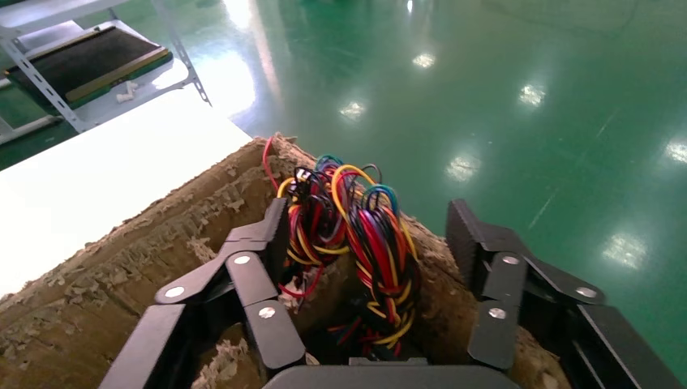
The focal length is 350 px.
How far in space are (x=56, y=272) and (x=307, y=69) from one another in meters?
2.112

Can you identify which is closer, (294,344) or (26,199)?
(294,344)

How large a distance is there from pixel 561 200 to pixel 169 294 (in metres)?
1.453

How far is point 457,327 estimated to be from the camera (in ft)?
0.638

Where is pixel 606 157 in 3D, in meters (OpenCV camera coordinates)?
(1.032, -0.145, 1.372)

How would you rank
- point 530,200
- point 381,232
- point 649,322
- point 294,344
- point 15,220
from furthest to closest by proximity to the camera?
point 530,200 → point 649,322 → point 15,220 → point 381,232 → point 294,344

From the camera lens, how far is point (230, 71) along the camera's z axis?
226.2 centimetres

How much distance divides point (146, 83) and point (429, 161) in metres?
1.230

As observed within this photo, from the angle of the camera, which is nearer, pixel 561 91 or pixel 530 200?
pixel 530 200

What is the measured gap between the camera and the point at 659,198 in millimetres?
1215

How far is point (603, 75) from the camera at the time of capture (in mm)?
1688

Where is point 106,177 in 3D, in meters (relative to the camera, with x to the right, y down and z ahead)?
(-0.459, -0.032, 0.685)

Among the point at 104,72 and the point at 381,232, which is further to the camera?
the point at 104,72

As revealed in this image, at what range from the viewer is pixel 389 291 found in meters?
0.169

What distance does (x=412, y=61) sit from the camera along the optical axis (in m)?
2.044

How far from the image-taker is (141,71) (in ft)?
4.876

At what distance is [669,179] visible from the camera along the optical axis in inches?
49.56

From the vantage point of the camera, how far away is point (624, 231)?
1.160 meters

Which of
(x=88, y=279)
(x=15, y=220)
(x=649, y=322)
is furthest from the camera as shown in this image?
(x=649, y=322)

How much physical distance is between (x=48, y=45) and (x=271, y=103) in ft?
3.366

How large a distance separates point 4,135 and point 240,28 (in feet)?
5.273

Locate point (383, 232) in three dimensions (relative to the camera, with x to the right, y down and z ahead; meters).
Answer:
(0.018, 0.017, 0.159)

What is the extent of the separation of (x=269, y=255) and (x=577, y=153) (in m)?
1.623
